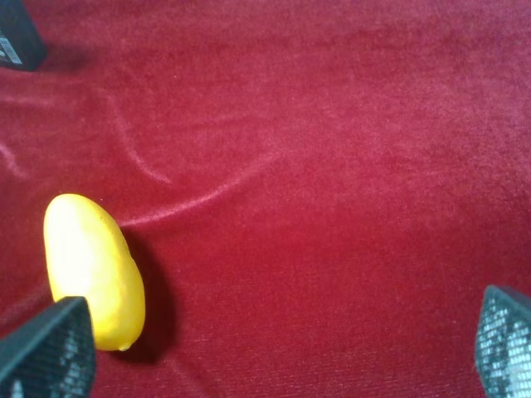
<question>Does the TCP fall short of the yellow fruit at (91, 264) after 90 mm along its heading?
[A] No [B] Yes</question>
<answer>B</answer>
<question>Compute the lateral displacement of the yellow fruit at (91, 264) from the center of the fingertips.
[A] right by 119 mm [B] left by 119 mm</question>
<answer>B</answer>
